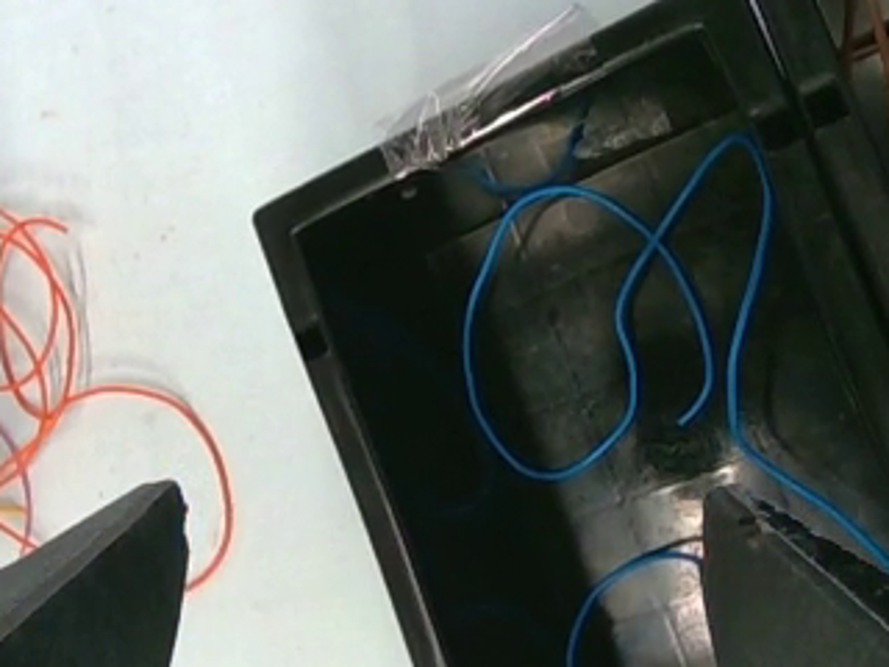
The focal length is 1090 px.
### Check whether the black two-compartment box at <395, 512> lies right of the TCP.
No.

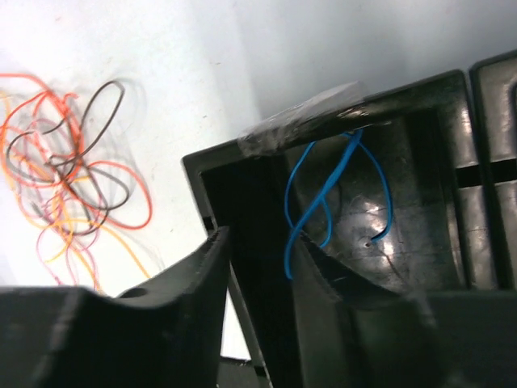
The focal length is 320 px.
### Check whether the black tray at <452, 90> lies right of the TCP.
Yes.

